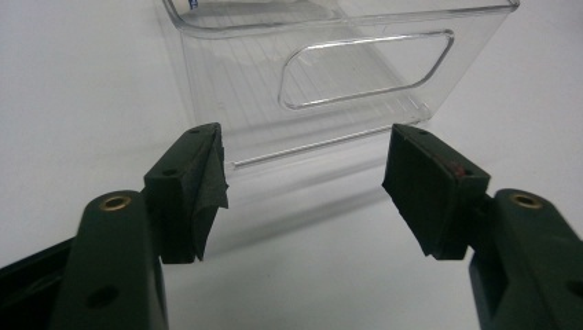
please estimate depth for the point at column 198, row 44 I'd say 9.5cm.
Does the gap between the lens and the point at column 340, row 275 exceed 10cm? Yes.
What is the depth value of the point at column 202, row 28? Roughly 9.1cm from the viewpoint.
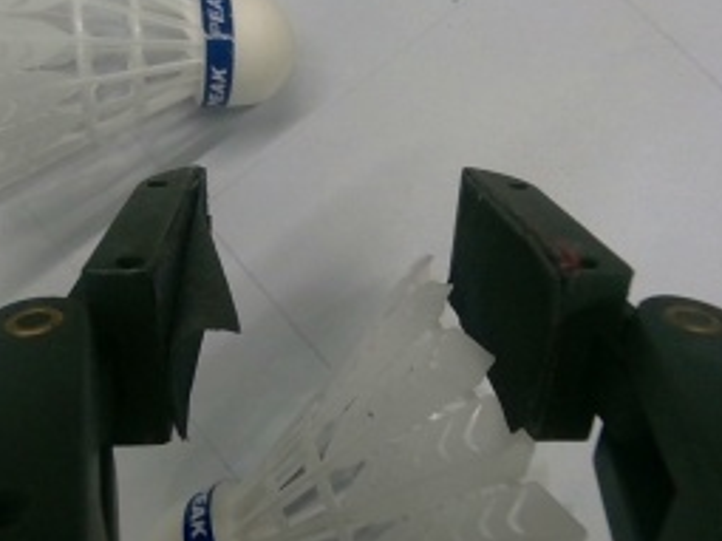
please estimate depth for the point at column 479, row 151 I'd say 15.2cm.
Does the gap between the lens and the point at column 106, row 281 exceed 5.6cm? Yes.
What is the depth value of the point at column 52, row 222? Roughly 13.8cm from the viewpoint.
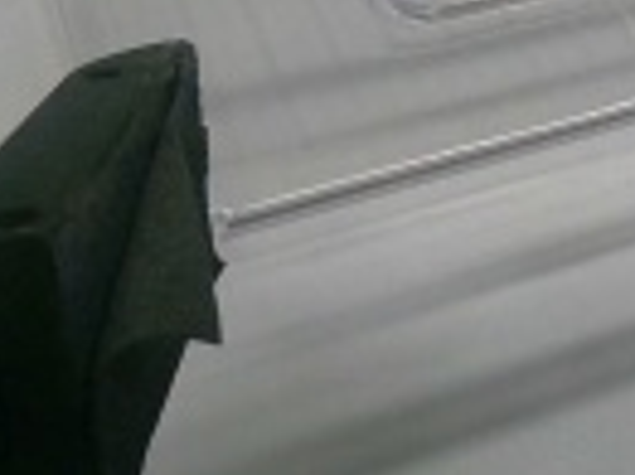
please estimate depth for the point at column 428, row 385 I'd say 14.6cm.
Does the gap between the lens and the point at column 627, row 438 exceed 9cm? Yes.
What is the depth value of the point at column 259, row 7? Roughly 12.6cm from the viewpoint.
